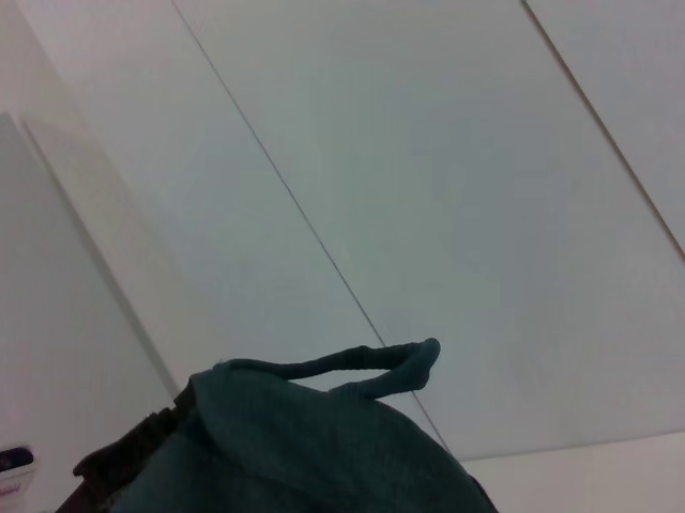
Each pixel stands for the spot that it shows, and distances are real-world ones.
measured distance pixel x=335, y=72 to pixel x=551, y=339	320 millimetres
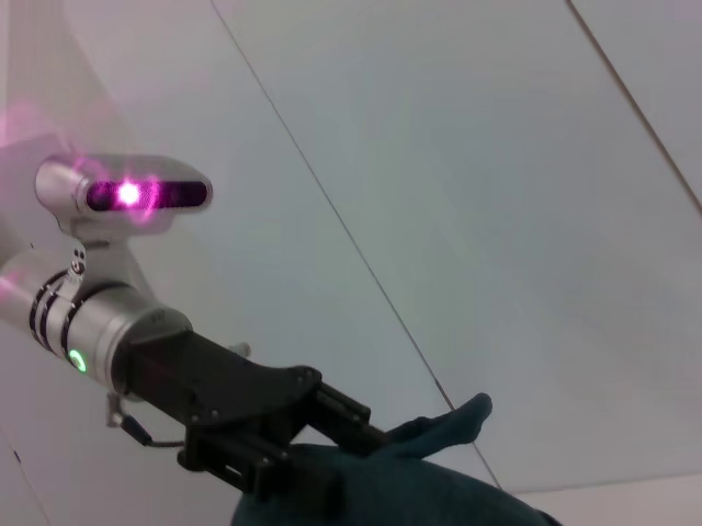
measured distance pixel x=48, y=362 to pixel x=504, y=128	1160 millimetres
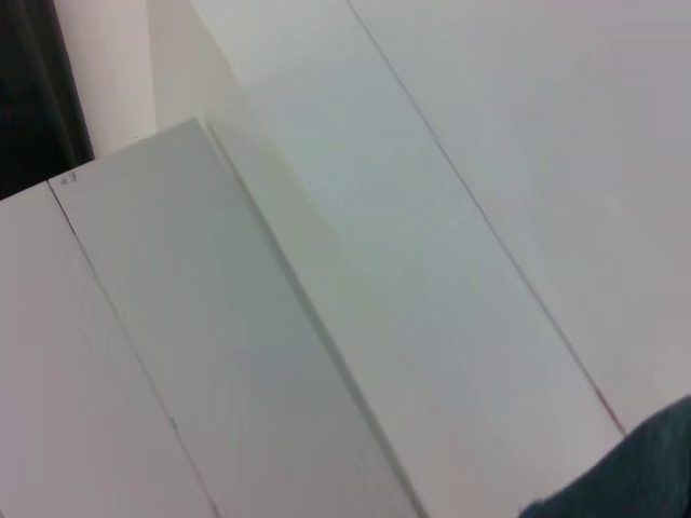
measured distance pixel x=164, y=227 to pixel x=613, y=212	1145 millimetres
